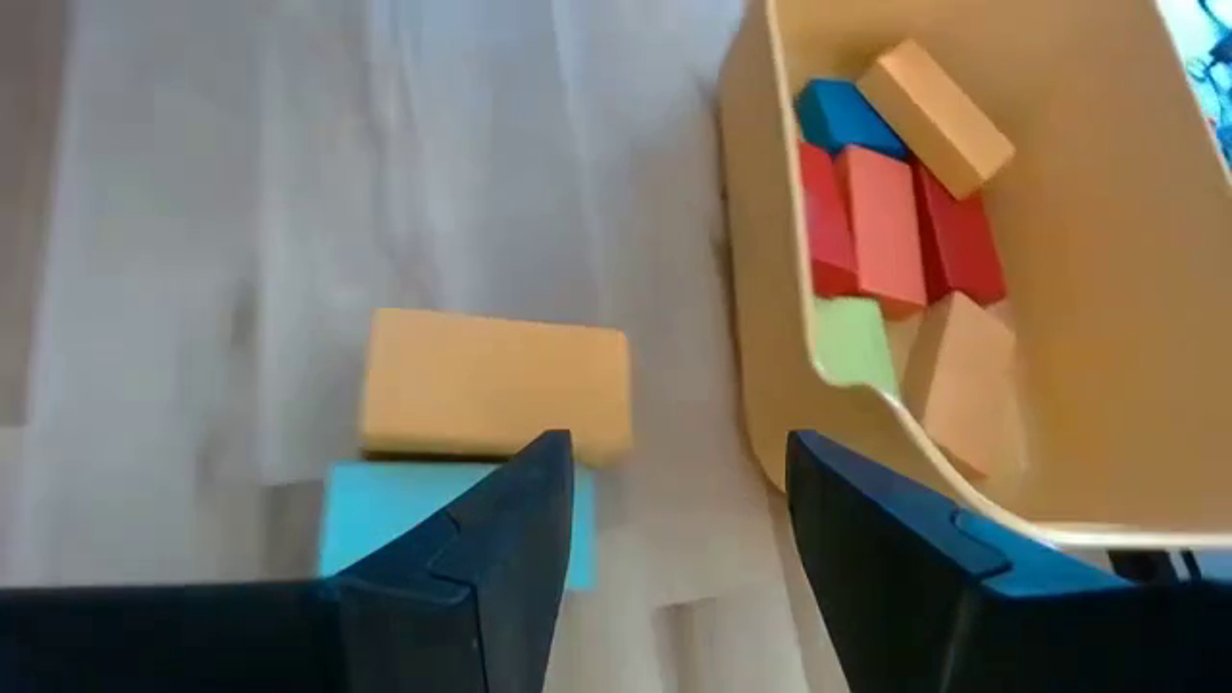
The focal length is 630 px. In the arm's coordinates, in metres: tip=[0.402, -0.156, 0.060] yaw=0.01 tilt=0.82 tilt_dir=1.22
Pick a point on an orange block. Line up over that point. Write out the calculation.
Orange block: pixel (874, 176)
Spot straight below the gripper: (579, 509)
Offset right in the picture ~ 0.101 m
Offset up in the picture ~ 0.120 m
Picture right, in the arm's axes = (cos(yaw), sin(yaw)) = (cos(0.01), sin(0.01)) = (1.000, 0.010)
Picture up, in the arm's axes = (-sin(yaw), cos(yaw)) = (-0.010, 1.000)
Move = offset right * picture right + offset up * picture up = 0.101 * (1.000, 0.010) + 0.120 * (-0.010, 1.000) = (0.100, 0.121) m
Goal = tip + move = (0.402, -0.156) + (0.100, 0.121) = (0.502, -0.035) m
Length of the move = sqrt(0.100**2 + 0.121**2) = 0.157 m
Lined up to begin with (within 0.02 m)? 0.157 >= 0.02, so no
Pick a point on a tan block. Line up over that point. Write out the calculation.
Tan block: pixel (482, 382)
Spot straight below the gripper: (579, 509)
Offset right in the picture ~ -0.032 m
Offset up in the picture ~ 0.021 m
Picture right, in the arm's axes = (cos(yaw), sin(yaw)) = (cos(0.01), sin(0.01)) = (1.000, 0.010)
Picture up, in the arm's axes = (-sin(yaw), cos(yaw)) = (-0.010, 1.000)
Move = offset right * picture right + offset up * picture up = -0.032 * (1.000, 0.010) + 0.021 * (-0.010, 1.000) = (-0.032, 0.021) m
Goal = tip + move = (0.402, -0.156) + (-0.032, 0.021) = (0.370, -0.135) m
Length of the move = sqrt((-0.032)**2 + 0.021**2) = 0.038 m
Lined up to begin with (within 0.02 m)? 0.038 >= 0.02, so no
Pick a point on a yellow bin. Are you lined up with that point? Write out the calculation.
Yellow bin: pixel (1109, 195)
Spot straight below the gripper: (579, 509)
Offset right in the picture ~ 0.169 m
Offset up in the picture ~ 0.105 m
Picture right, in the arm's axes = (cos(yaw), sin(yaw)) = (cos(0.01), sin(0.01)) = (1.000, 0.010)
Picture up, in the arm's axes = (-sin(yaw), cos(yaw)) = (-0.010, 1.000)
Move = offset right * picture right + offset up * picture up = 0.169 * (1.000, 0.010) + 0.105 * (-0.010, 1.000) = (0.168, 0.107) m
Goal = tip + move = (0.402, -0.156) + (0.168, 0.107) = (0.570, -0.049) m
Length of the move = sqrt(0.168**2 + 0.107**2) = 0.199 m
Lined up (within 0.02 m)? 0.199 >= 0.02, so no
